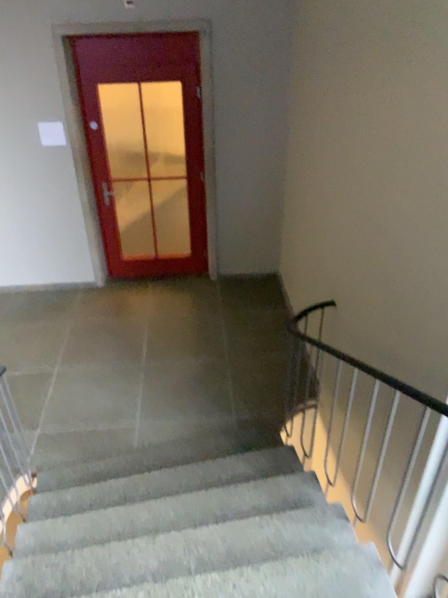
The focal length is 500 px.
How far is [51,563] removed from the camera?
89.1 inches

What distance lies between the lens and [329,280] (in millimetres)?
3521

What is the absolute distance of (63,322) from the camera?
479 cm

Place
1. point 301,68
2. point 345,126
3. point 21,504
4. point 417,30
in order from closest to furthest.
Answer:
1. point 417,30
2. point 21,504
3. point 345,126
4. point 301,68

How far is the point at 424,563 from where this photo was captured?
5.68 ft

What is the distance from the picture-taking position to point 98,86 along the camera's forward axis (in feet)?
14.8

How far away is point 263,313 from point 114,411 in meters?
1.77

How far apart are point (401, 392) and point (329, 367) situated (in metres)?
1.46

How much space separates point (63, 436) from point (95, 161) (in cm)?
260

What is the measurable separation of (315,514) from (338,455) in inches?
34.2

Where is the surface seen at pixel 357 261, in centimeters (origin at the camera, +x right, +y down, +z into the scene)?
(78, -18, 291)

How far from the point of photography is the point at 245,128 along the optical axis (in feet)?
15.2

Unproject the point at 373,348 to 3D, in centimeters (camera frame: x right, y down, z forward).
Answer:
(81, 30, 270)

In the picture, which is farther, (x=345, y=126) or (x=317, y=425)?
(x=317, y=425)

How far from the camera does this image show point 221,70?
4.34 metres

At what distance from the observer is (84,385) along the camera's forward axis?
4078 mm

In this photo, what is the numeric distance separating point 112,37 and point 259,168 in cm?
170

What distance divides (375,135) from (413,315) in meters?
0.94

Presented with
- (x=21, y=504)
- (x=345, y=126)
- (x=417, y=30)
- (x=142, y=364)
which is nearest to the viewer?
(x=417, y=30)

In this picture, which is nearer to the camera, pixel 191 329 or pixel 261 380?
pixel 261 380

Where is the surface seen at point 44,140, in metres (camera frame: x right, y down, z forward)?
(-1.61, -1.37, 4.51)

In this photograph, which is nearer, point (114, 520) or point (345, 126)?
point (114, 520)

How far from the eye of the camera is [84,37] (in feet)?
13.6
